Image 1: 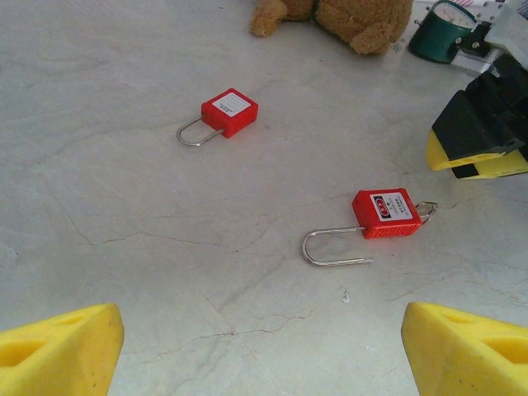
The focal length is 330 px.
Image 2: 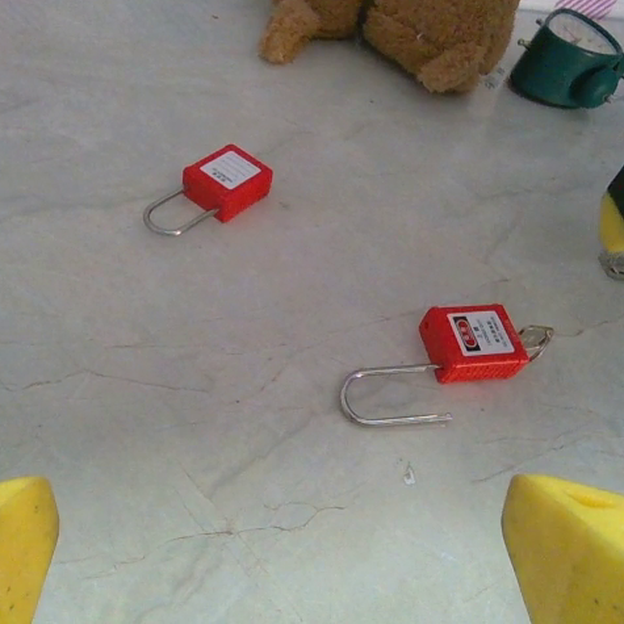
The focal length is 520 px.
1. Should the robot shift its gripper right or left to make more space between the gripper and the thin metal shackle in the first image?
right
